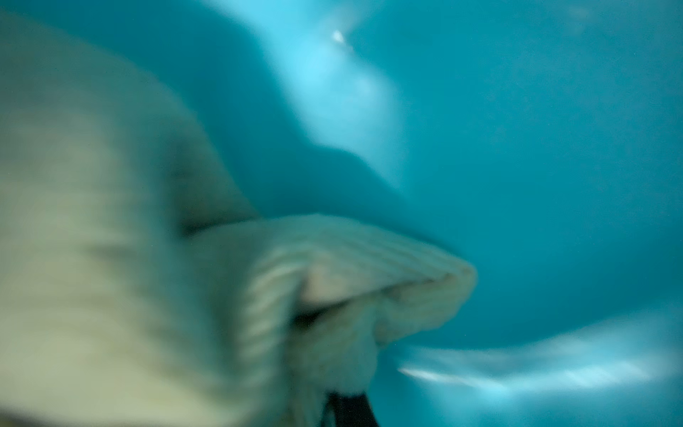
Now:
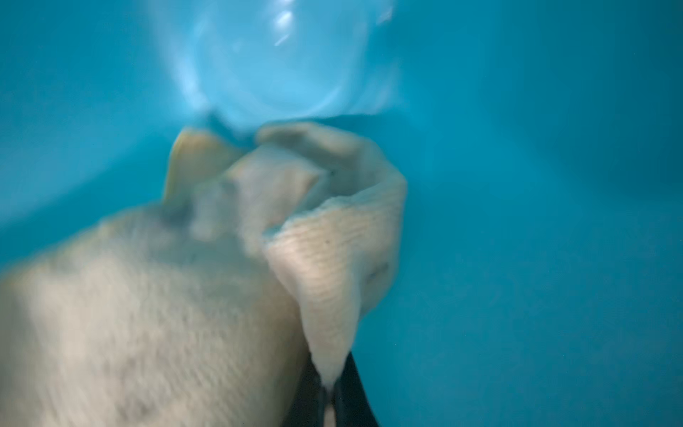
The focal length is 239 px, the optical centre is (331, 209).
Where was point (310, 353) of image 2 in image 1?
moved
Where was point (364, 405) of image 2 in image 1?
on the gripper
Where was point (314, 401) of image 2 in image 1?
on the gripper
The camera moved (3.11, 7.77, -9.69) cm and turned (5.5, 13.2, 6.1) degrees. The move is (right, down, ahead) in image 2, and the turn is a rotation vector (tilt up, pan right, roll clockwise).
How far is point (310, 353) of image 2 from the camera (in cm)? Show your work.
Same point in image 1: it moved, so can't triangulate
Depth ≈ 7.5 cm
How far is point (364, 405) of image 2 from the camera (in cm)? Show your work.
Same point in image 1: it moves with the camera, so can't triangulate
Depth ≈ 6.0 cm
